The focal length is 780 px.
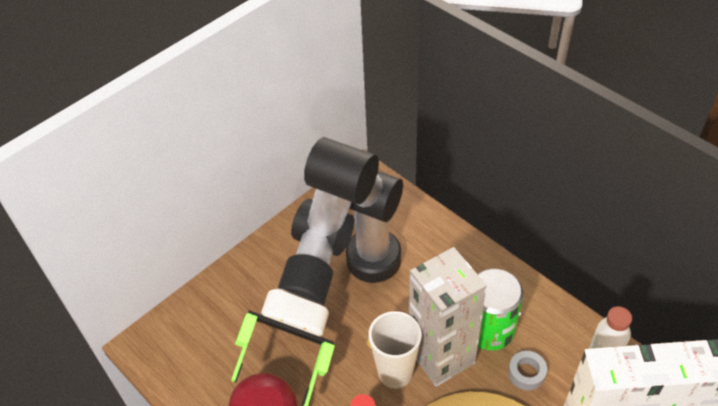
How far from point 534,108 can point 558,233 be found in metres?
0.265

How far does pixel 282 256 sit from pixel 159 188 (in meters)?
0.265

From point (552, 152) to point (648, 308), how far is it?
328 mm

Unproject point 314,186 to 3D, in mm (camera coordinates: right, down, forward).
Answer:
(-56, -21, 985)

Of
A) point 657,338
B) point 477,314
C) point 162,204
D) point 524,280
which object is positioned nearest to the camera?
point 477,314

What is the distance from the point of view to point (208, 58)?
3.320 feet

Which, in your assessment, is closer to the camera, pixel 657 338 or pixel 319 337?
pixel 319 337

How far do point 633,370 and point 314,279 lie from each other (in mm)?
429

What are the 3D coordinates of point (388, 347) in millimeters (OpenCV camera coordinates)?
(42, 205, 1116)

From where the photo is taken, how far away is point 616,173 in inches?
48.08

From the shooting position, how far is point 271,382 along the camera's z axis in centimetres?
102.1

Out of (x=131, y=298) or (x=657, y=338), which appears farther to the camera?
(x=657, y=338)

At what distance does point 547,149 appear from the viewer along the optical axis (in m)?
1.307

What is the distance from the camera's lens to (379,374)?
110.1 centimetres

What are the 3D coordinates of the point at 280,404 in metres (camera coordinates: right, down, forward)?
(-0.101, 0.259, 1.008)

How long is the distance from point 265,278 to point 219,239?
96 millimetres

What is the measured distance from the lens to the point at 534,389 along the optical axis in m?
1.102

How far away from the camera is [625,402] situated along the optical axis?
95.9cm

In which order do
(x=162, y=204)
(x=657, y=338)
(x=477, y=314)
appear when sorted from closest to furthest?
1. (x=477, y=314)
2. (x=162, y=204)
3. (x=657, y=338)

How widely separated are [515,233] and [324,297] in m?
0.555

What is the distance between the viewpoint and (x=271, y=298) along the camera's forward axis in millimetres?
1077

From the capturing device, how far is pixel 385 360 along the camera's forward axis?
1.035 m

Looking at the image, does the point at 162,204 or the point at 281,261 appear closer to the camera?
the point at 162,204
